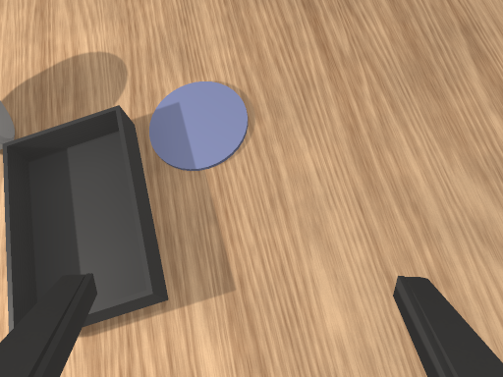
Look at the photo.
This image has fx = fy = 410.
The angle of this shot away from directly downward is 24 degrees.
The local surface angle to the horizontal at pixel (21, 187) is 90 degrees.
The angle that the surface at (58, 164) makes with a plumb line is 90 degrees.
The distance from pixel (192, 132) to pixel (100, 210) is 10.5 cm.
